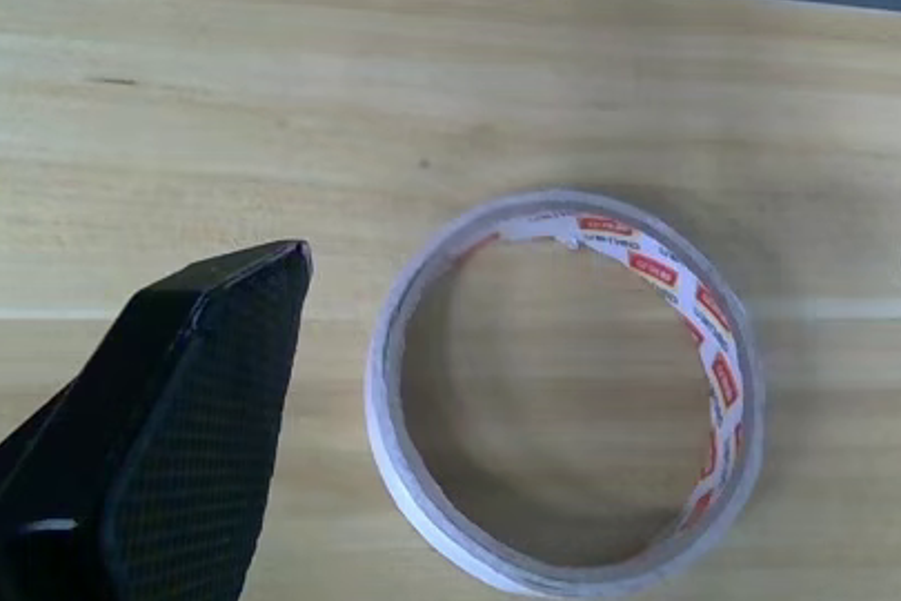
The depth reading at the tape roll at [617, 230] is 220 mm.
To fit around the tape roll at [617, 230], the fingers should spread 93 mm.
